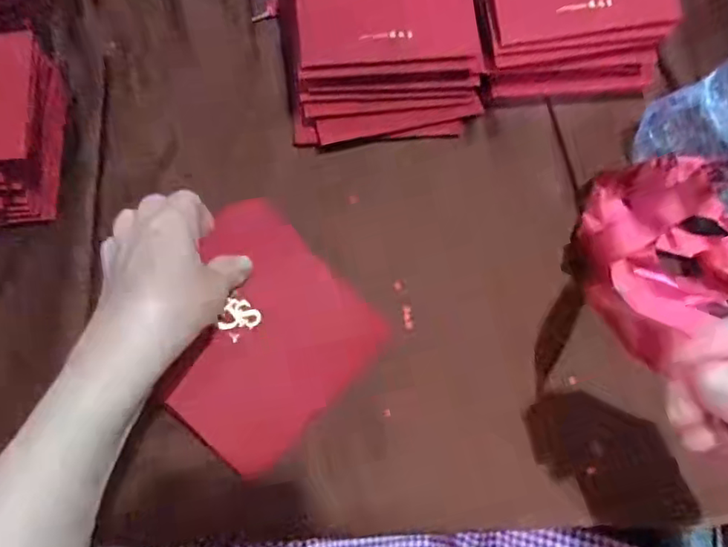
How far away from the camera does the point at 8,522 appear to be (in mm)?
253

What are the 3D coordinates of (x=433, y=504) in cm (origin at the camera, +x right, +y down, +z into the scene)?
(4.7, 15.4, 38.9)

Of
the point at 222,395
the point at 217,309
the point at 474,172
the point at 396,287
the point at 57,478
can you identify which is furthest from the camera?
the point at 474,172

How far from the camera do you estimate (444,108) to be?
0.489 metres

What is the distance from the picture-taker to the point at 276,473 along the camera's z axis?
1.249ft

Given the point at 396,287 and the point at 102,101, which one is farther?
the point at 102,101

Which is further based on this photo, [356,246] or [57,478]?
[356,246]

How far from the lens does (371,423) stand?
40.2 cm

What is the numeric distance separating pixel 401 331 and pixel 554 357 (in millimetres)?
111

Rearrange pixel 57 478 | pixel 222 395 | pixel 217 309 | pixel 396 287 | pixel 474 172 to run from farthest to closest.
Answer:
pixel 474 172 → pixel 396 287 → pixel 222 395 → pixel 217 309 → pixel 57 478

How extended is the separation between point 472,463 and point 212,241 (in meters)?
0.233

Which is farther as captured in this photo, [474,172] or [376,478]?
[474,172]

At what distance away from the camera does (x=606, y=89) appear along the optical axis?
490mm

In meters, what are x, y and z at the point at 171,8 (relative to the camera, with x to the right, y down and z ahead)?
(-0.187, -0.256, 0.562)

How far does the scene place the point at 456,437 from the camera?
1.307 ft

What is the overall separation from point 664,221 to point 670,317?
69 mm

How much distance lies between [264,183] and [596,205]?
260mm

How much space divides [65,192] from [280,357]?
220 mm

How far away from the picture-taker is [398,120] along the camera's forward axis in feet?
1.606

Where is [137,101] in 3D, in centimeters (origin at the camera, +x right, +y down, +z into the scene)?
(-19.7, -14.9, 50.3)

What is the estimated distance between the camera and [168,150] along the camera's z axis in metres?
0.485

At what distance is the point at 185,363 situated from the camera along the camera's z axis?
377 mm

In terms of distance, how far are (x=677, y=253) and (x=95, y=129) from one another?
18.76 inches
